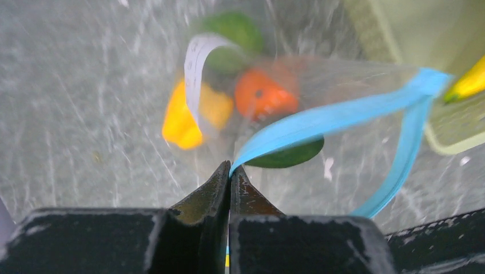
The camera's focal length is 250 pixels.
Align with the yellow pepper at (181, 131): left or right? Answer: Left
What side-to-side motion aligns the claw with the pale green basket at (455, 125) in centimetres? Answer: Right: 24.5 centimeters
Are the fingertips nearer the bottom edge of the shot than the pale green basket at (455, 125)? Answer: Yes
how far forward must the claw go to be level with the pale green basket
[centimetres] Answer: Around 10.6 centimeters
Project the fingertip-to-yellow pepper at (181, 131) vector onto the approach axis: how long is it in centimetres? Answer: Around 11.3 centimeters
